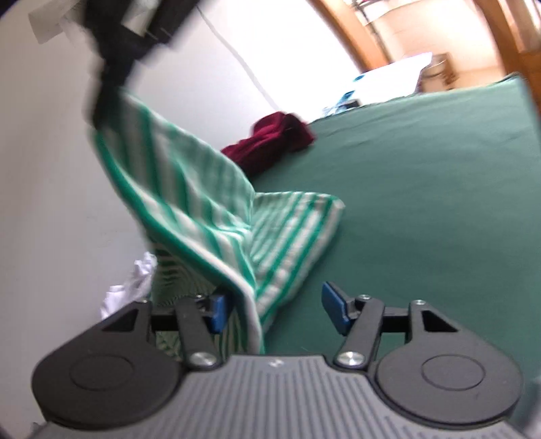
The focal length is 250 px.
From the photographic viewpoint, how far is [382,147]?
0.979ft

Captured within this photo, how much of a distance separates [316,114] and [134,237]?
884 millimetres

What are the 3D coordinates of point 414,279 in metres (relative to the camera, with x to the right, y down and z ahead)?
(0.095, 0.038, 0.156)

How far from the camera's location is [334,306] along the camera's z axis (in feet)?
0.374

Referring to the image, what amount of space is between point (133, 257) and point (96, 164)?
303mm

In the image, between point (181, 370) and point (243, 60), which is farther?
point (243, 60)

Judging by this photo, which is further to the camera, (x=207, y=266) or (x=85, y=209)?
(x=85, y=209)

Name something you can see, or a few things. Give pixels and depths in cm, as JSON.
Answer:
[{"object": "counter", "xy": [422, 188], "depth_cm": 20.7}]

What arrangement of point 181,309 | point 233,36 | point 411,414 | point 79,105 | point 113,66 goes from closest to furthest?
point 411,414, point 181,309, point 113,66, point 79,105, point 233,36

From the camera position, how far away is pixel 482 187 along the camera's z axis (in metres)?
0.156

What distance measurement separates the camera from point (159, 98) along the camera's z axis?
0.664 metres

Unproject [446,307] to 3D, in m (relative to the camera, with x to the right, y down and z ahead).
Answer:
(0.103, 0.051, 0.124)

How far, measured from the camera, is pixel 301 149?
0.484m

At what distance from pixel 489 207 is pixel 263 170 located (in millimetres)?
462

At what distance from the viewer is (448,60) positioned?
1590mm

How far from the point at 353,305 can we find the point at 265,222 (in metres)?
0.221

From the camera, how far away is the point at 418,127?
0.275 meters

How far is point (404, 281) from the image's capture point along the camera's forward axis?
161 mm
